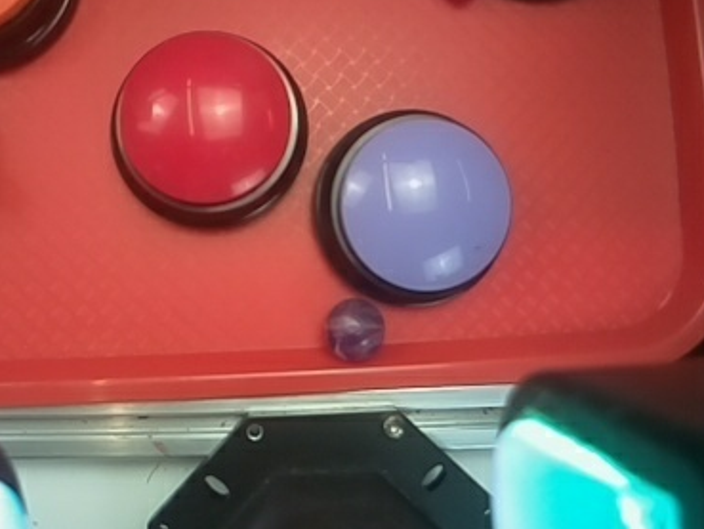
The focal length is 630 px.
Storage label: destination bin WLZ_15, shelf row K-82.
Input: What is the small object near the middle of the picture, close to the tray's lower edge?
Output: A see-through purple ball, like a marble
Input: What distance separates the red tray at (281, 335) from the camera (centimeters)?
Output: In this image, the depth of the red tray at (281, 335) is roughly 28.8 cm.
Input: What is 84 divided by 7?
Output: It is 12
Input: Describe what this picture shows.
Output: A red tray holds large domed buttons and a small see-through purple ball, with black and teal gripper parts along the bottom of the view.
Input: Quick check: how far is point (643, 300) from the red tray at (281, 335) (centimeters)?
Output: Taking depth into account, point (643, 300) and the red tray at (281, 335) are 17.4 cm apart.
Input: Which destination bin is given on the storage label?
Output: The destination bin is WLZ_15.
Input: How much is the distance from point (243, 157) to point (84, 403) (centimeters)?
Output: Taking depth into account, point (243, 157) and point (84, 403) are 12.9 cm apart.
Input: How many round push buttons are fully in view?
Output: There are two round push buttons fully in view.
